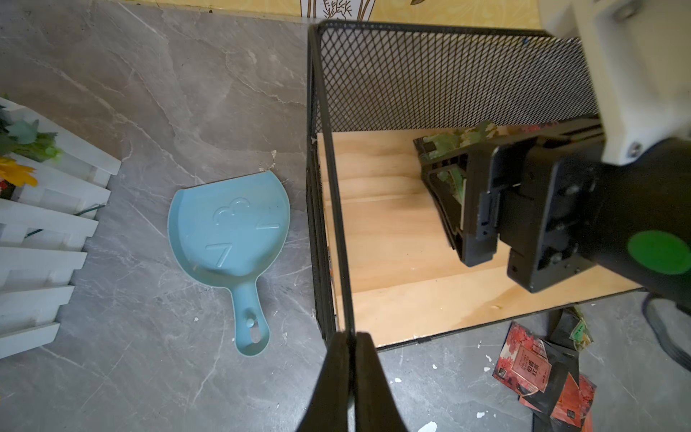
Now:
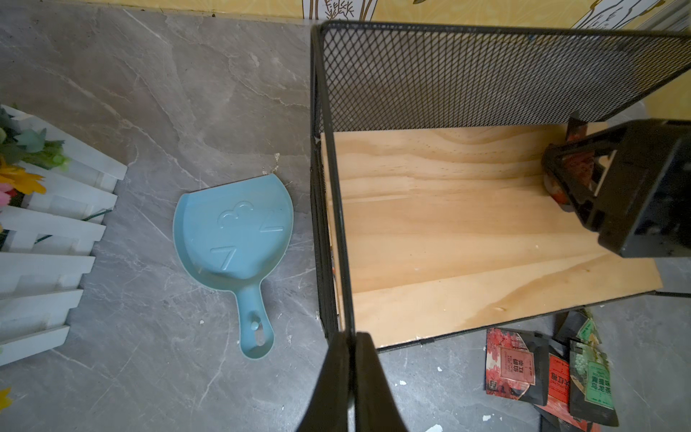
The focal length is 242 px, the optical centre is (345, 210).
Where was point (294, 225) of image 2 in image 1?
[291, 222]
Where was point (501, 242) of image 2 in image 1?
hidden
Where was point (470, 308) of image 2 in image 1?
[465, 303]
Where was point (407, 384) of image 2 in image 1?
[402, 382]
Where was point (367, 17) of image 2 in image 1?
[365, 17]
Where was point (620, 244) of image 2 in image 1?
moved
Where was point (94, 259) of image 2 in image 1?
[86, 255]
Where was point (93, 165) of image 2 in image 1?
[86, 159]
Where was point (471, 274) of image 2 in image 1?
[467, 270]
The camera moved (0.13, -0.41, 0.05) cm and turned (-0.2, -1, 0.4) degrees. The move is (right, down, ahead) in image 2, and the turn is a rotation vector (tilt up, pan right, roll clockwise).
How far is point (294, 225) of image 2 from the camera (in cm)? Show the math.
Same point in image 1: (291, 222)
Lens distortion: small
With the camera's turn undone = (291, 222) rotated by (0.2, 1, -0.4) degrees = (296, 221)
Shift in y = 221 − 225 = -4 px, too small to triangulate
Estimated depth ≈ 33.1 cm
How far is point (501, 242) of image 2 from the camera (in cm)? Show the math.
Same point in image 1: hidden, so can't triangulate
Estimated depth ≈ 18.5 cm
